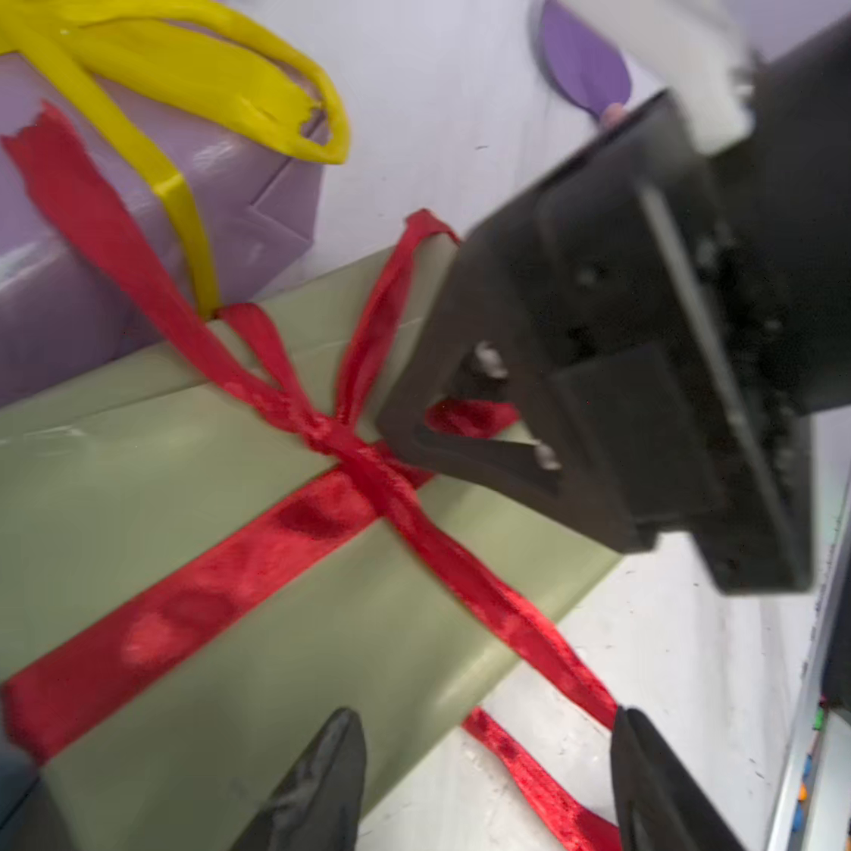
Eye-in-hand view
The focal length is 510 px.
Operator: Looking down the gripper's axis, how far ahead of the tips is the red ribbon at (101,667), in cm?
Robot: 2.0 cm
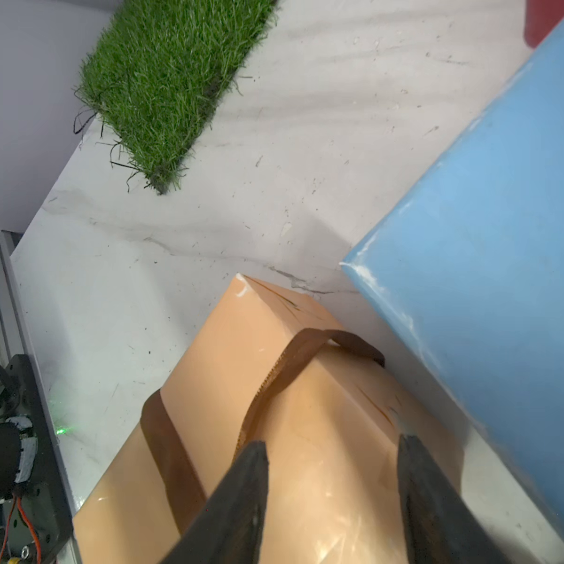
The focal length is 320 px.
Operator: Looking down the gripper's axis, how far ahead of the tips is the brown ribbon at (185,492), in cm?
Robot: 2.4 cm
